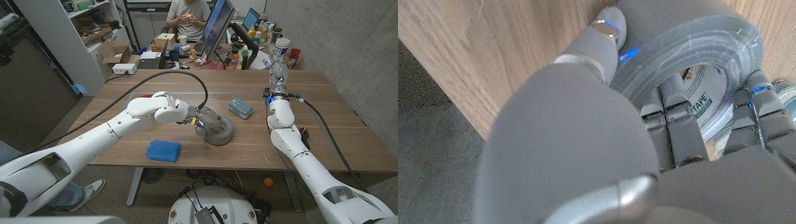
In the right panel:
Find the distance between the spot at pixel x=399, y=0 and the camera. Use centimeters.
13.3
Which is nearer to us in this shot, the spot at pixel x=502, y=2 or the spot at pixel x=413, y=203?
spot at pixel x=502, y=2
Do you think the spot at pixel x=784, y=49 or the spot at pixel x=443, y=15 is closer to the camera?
spot at pixel x=443, y=15
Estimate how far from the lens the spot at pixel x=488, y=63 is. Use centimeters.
16.3
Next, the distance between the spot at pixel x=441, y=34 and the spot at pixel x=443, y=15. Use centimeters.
1.1
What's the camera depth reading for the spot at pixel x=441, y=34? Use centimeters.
14.7
